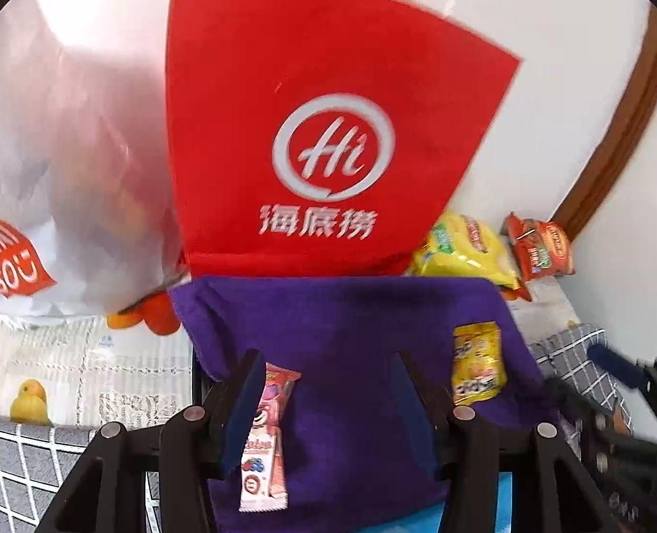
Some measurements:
**Question:** Distance of the purple towel at [358, 332] relative to the yellow packet at [476, 363]? Round it.
**Answer:** 12 centimeters

**Question:** what depth is the purple towel at [358, 332] at
Round it.
**Answer:** 28 centimeters

**Question:** If you measured from the camera, would the pink bar at [266, 433] or the yellow packet at [476, 363] be closer?
**Answer:** the pink bar

**Question:** whether the spot at pixel [449, 279] is farther from the viewer than the spot at pixel [270, 436]
Reply YES or NO.
**Answer:** YES

**Question:** the depth at the spot at pixel [219, 123]? Round it.
**Answer:** 16 centimeters

**Question:** Work out how far the pink bar at [266, 433] is from the spot at pixel [207, 206]. Round it.
**Answer:** 17 centimeters

**Question:** How far from the spot at pixel [449, 279] is the spot at pixel [240, 192]? Round it.
**Answer:** 24 centimeters

**Question:** Camera distance of the spot at pixel [159, 242]? Round it.
**Answer:** 24 centimeters

